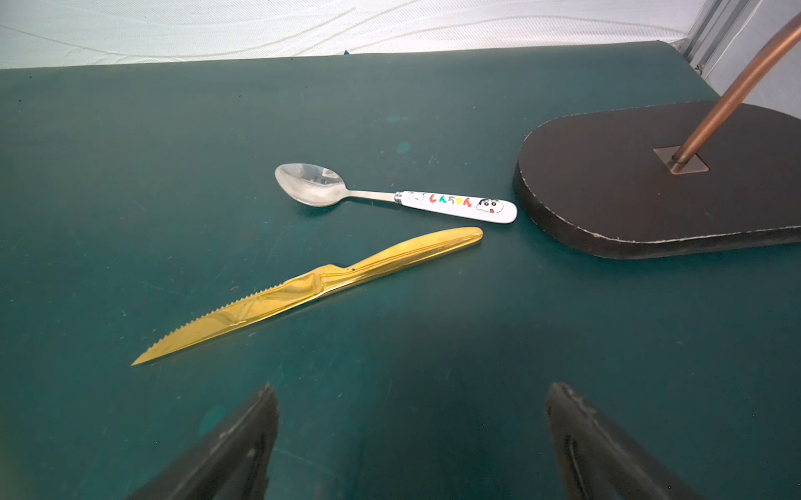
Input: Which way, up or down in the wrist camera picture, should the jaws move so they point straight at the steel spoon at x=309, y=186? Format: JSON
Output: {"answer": "up"}
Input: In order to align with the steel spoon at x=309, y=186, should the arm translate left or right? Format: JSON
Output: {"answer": "left"}
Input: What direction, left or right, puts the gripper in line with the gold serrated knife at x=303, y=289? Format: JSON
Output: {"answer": "left"}
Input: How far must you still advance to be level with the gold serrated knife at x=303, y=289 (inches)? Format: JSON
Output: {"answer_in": 3.8}
